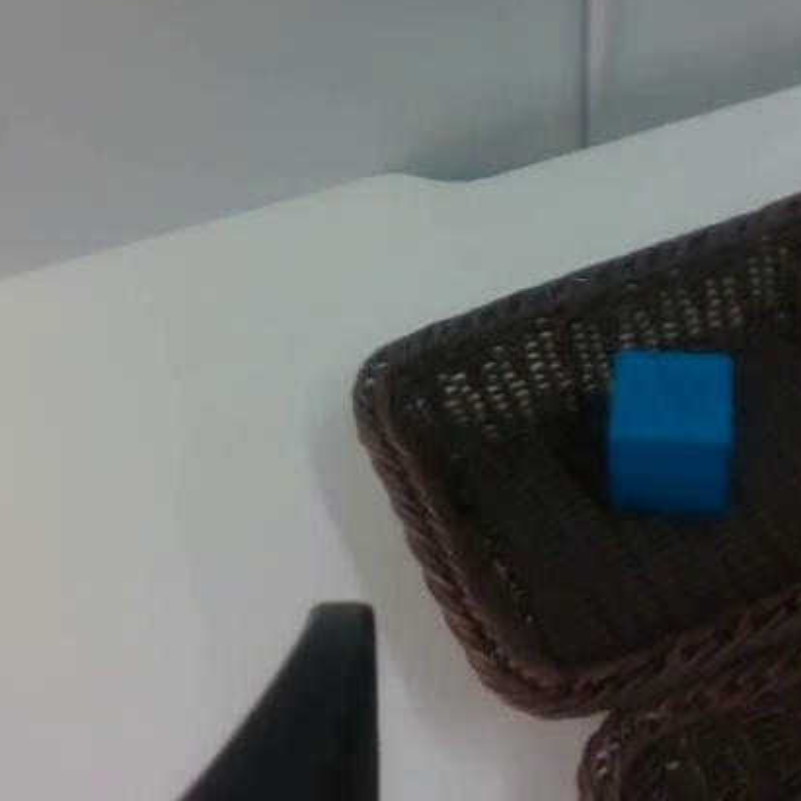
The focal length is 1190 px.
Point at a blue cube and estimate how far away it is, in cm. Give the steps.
Pixel: (669, 431)
Opposite edges: (668, 511), (673, 353)
Apparent size = sqrt((673 - 668)**2 + (511 - 353)**2) = 158 px
Physical size ~ 6.9 cm
Distance = focal length * physical size / apparent size = 1190 * 6.9 / 158 = 52.0 cm
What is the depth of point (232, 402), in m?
0.61
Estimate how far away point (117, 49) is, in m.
0.61
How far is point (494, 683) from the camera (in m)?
0.43
